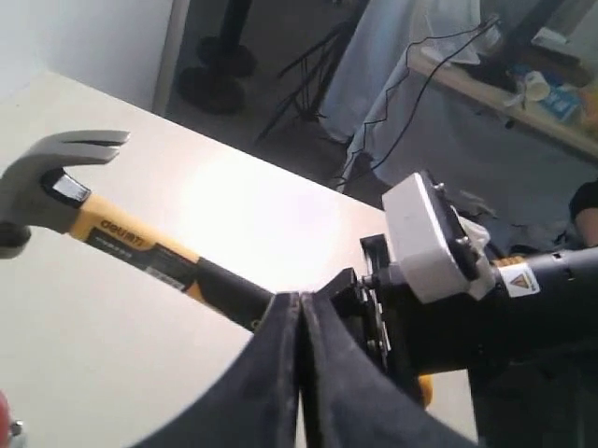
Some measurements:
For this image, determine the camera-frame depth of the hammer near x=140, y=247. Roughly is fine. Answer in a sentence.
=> The distance between the camera and the hammer near x=140, y=247 comes out to 216 millimeters.
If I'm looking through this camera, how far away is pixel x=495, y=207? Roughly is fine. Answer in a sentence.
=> Pixel x=495, y=207 sits 2273 millimeters from the camera.
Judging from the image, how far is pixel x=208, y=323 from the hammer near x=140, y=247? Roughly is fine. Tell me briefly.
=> Straight-line distance, pixel x=208, y=323 to the hammer near x=140, y=247: 311 millimeters.
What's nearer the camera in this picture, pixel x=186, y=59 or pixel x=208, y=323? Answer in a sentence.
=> For pixel x=186, y=59 versus pixel x=208, y=323, closer to the camera is pixel x=208, y=323.
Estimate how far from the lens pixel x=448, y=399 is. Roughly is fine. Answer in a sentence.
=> The estimated depth of pixel x=448, y=399 from the camera is 554 millimeters.
